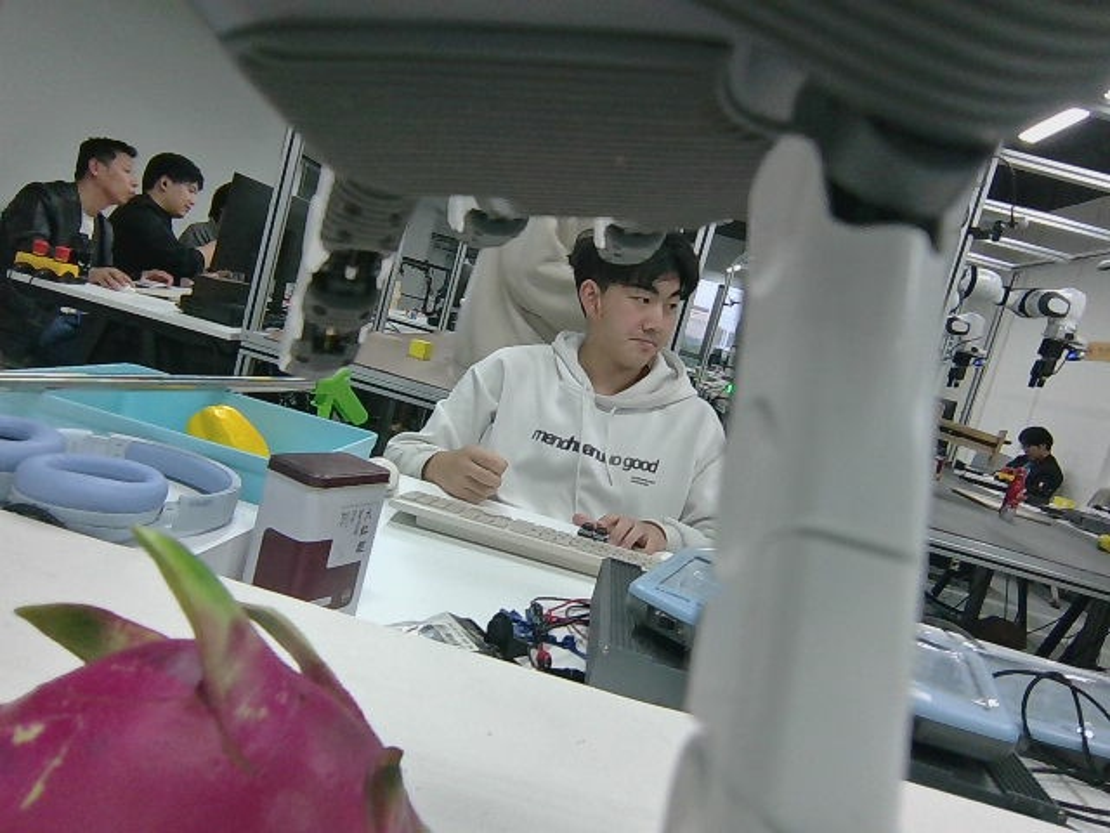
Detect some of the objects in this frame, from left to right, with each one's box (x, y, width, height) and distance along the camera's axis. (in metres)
- blue headphones: [0, 415, 241, 126], 0.529 m
- light blue plastic bin: [0, 364, 376, 139], 0.876 m
- yellow plastic object: [186, 404, 85, 52], 0.875 m
- white keyboard: [390, 491, 276, 85], 0.974 m
- dark gray box: [586, 559, 103, 149], 0.596 m

